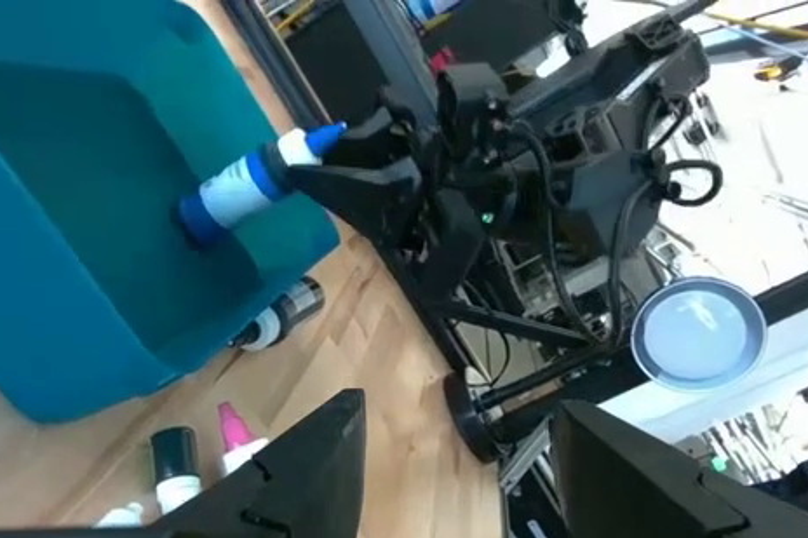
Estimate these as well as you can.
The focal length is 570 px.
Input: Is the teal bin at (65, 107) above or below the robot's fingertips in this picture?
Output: Above.
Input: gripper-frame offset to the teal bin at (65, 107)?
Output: Left: 21.0 cm, up: 6.1 cm, forward: 24.4 cm.
